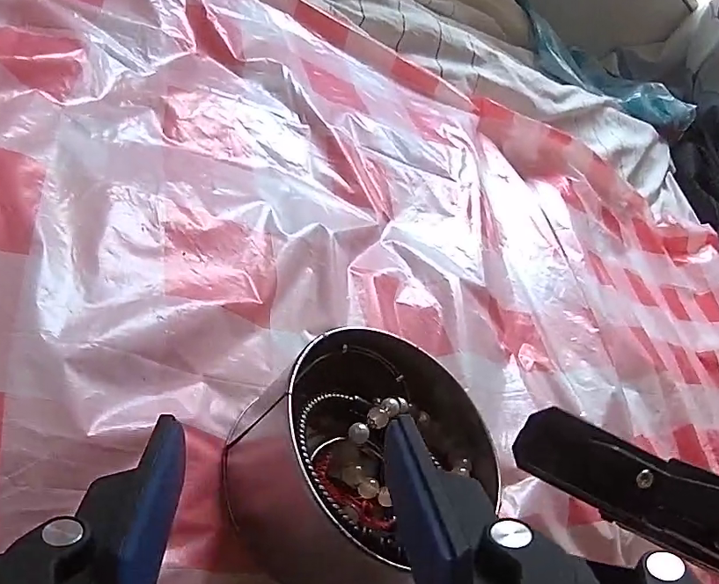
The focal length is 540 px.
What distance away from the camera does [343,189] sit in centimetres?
34.3

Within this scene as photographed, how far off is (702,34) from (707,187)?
42.7 centimetres

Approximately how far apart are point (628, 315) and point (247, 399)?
0.432 m

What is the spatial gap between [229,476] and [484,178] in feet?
1.283

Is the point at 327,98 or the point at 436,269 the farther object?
the point at 327,98

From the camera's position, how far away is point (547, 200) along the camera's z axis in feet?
1.830

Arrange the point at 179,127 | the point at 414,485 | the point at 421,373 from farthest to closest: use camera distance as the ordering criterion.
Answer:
the point at 179,127 > the point at 421,373 > the point at 414,485

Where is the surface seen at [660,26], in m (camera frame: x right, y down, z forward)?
(0.807, -0.672, 1.131)

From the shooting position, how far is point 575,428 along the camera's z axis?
0.490ft

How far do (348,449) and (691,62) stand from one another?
1.402 meters

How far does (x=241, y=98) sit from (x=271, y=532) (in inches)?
10.80

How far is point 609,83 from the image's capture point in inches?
43.66

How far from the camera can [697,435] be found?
16.67 inches

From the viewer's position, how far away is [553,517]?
0.264 meters

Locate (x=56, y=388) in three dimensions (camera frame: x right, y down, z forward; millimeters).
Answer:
(-96, 31, 153)

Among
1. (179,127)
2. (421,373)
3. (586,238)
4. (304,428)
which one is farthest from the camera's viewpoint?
(586,238)

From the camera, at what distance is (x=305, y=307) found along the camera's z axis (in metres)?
0.262

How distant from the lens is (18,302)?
0.522 ft

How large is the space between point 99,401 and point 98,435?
1.2cm

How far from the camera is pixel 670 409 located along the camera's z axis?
434 millimetres

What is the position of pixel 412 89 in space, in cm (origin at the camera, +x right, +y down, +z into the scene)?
(5.8, -20.4, 52.3)

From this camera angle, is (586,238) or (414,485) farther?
(586,238)

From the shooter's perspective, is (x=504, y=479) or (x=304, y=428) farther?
(x=504, y=479)
